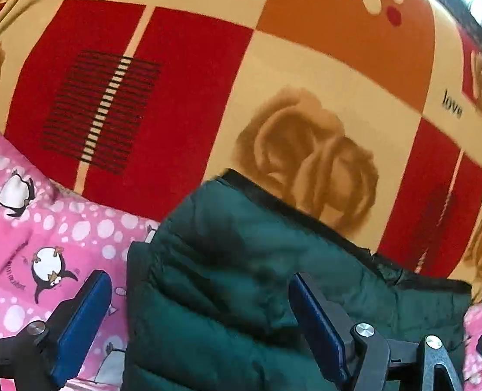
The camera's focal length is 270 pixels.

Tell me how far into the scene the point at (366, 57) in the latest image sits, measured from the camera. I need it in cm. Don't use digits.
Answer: Twenty-nine centimetres
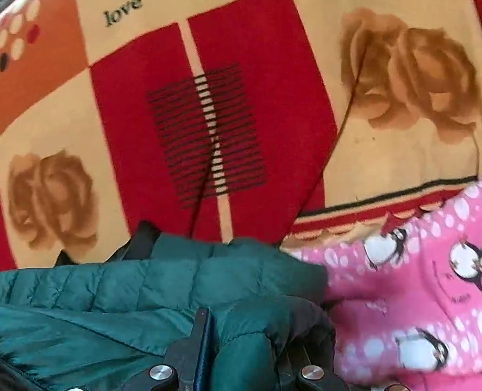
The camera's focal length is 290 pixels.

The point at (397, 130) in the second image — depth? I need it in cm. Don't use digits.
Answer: Twenty-eight centimetres
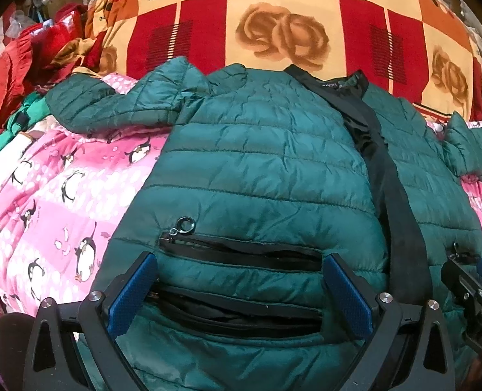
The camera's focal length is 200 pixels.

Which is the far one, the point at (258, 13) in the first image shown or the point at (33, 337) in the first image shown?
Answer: The point at (258, 13) in the first image shown
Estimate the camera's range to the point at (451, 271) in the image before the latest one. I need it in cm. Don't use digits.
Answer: Twenty-one centimetres
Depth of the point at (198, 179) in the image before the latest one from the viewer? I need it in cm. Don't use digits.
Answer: Thirty-one centimetres
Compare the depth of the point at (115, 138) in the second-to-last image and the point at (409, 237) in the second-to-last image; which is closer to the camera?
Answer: The point at (409, 237) in the second-to-last image
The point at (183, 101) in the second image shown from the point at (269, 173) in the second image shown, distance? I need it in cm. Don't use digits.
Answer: Twelve centimetres
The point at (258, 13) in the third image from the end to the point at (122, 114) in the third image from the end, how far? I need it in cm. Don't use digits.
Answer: Twenty centimetres
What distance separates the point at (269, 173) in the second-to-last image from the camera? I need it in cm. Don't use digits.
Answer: Thirty centimetres
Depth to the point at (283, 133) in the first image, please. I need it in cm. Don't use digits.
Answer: Thirty centimetres
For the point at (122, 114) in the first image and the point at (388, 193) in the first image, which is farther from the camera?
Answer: The point at (388, 193) in the first image
